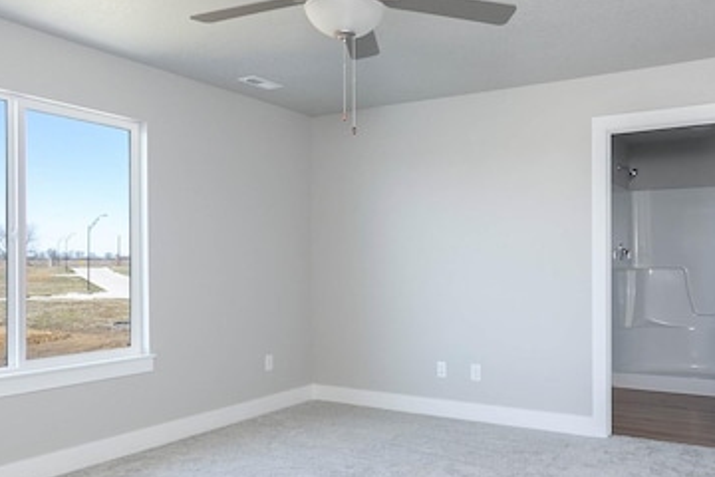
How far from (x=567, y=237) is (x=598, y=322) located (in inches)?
24.6

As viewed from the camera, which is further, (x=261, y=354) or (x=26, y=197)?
(x=261, y=354)

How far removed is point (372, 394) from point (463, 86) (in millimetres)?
2542

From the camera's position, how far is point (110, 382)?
12.8 ft

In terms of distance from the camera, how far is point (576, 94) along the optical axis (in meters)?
4.29

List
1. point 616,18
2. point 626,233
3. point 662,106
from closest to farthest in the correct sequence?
point 616,18 < point 662,106 < point 626,233

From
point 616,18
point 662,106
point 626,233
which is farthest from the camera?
point 626,233

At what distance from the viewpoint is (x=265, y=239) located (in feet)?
16.6

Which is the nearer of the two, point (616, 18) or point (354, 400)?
point (616, 18)

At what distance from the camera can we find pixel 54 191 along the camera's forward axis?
3823 mm

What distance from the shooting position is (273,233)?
516 centimetres

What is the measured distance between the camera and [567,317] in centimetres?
428

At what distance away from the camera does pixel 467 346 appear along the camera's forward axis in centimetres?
470

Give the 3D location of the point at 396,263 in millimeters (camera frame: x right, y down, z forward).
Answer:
(328, 206, 5103)

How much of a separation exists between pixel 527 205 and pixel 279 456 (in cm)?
240

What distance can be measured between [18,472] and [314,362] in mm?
2531

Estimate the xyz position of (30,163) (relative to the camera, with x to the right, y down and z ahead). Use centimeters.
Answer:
(-182, -41, 369)

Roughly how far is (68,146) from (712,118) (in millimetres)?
3941

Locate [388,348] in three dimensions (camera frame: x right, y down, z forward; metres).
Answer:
(0.26, 0.90, 5.09)

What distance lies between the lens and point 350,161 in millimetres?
5358

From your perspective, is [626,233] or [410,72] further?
[626,233]

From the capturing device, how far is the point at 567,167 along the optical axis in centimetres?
432

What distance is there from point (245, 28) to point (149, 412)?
2.46m
